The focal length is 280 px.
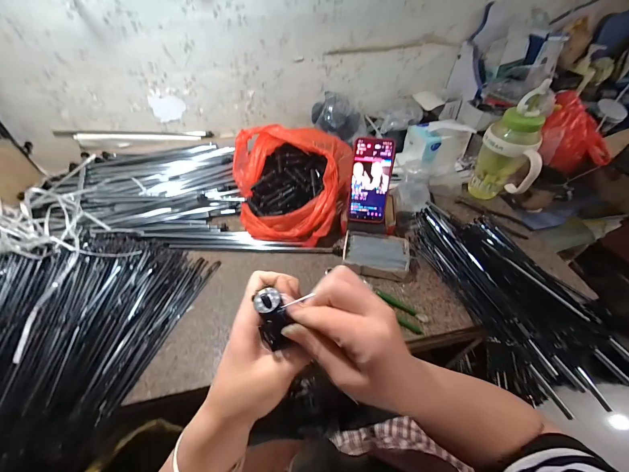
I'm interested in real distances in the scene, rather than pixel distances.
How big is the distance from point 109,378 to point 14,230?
0.362 m

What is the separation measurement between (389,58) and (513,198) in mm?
536

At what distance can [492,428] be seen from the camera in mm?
246

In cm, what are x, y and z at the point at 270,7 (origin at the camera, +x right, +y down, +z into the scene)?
(-9.8, -51.5, 62.3)

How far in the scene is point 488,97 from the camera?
0.727 m

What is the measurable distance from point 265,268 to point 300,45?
559mm

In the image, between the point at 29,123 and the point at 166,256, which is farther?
the point at 29,123

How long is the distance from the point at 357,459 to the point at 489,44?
1.016m

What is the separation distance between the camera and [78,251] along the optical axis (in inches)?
19.28

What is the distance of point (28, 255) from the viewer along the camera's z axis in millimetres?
468

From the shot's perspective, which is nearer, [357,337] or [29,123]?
[357,337]

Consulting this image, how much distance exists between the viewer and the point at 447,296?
0.533 m

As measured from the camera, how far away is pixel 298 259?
58.9 centimetres

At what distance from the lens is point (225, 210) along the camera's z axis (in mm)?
677

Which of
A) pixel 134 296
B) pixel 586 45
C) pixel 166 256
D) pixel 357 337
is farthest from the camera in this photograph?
pixel 586 45

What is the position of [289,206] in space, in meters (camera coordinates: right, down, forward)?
(-0.057, -0.066, 0.623)

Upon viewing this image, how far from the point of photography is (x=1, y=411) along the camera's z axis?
1.246 feet

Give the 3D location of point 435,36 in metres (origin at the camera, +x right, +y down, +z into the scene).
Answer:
(0.332, -0.543, 0.755)

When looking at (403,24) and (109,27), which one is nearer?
(109,27)

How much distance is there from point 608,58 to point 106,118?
4.970 feet

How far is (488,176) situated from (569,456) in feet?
1.976

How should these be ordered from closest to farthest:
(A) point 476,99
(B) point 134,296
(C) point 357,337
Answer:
(C) point 357,337 < (B) point 134,296 < (A) point 476,99

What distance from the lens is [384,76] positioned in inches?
30.98
